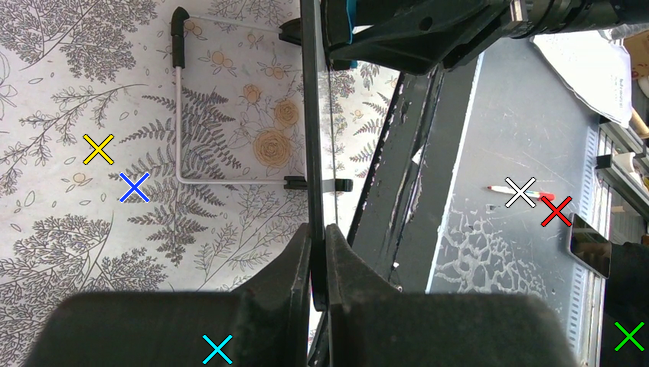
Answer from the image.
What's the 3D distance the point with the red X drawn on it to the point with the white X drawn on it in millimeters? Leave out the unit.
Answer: 108
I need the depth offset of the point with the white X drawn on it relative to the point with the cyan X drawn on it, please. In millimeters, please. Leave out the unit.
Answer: 489
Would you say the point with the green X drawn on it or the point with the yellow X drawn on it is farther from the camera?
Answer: point with the green X drawn on it
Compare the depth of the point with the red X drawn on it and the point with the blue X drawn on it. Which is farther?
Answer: point with the red X drawn on it
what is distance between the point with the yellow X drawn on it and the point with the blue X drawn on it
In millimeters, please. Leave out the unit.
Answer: 39
